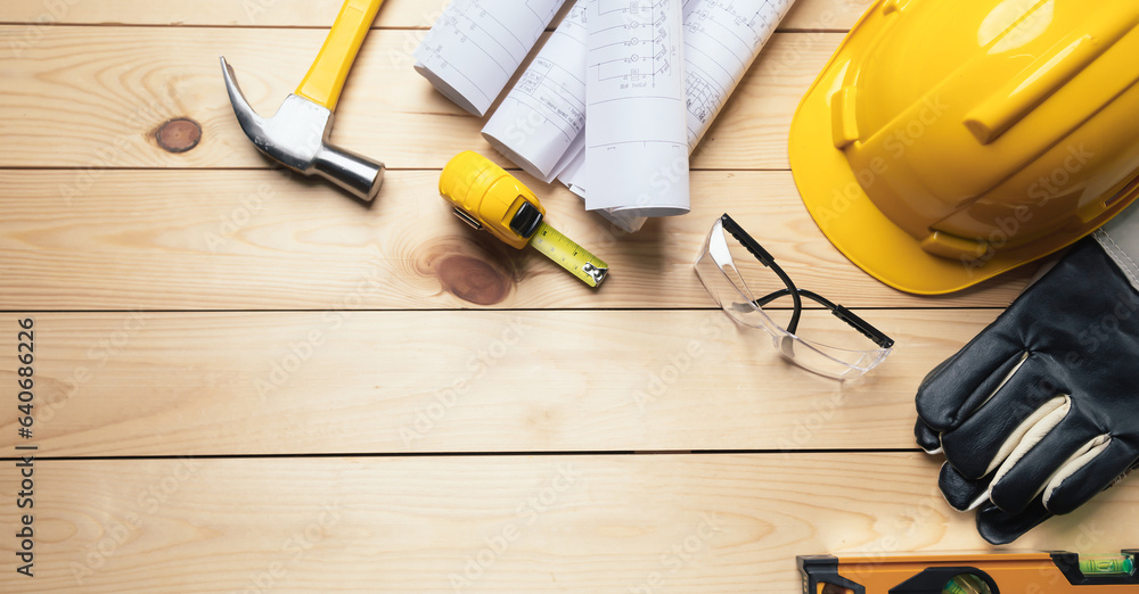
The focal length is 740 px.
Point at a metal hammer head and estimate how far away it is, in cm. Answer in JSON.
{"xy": [304, 141], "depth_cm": 49.6}
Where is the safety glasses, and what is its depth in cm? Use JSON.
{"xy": [785, 307], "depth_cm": 51.6}
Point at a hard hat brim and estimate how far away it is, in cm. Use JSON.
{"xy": [861, 212], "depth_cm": 51.2}
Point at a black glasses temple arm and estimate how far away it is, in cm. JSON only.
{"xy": [836, 313], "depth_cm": 49.4}
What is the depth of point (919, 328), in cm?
51.9
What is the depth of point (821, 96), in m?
0.52
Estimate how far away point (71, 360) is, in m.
0.50
